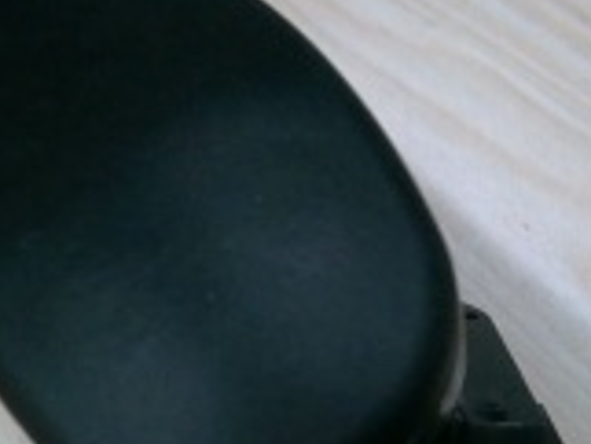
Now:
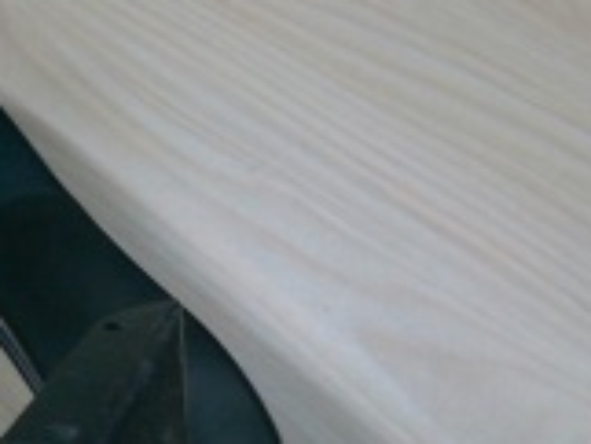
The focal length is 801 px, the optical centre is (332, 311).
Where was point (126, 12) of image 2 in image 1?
out of view
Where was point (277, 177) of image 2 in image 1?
[461, 36]
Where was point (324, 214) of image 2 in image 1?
[527, 89]
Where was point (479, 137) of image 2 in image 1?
out of view
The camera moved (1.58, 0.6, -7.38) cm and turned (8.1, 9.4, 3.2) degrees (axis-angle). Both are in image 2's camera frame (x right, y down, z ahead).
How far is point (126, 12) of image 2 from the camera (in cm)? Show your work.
In image 1: out of view, so can't triangulate
Depth by eye ≈ 34.2 cm
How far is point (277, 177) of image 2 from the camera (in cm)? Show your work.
In image 1: (461, 36)
Lens distortion: small
With the camera's turn undone = (461, 36) rotated by (-8.1, -9.4, -3.2) degrees = (314, 157)
Shift in x = 314 - 277 = 37 px
Pixels from centre = 314 - 332 = -18 px
Depth = (focal length × move right - pixels from centre × move ahead) / shift = (801 × 1.58 - (-18) × (-7.38)) / 37 = (1265.58 - 132.84) / 37 = 1132.74 / 37 = 30.6 cm
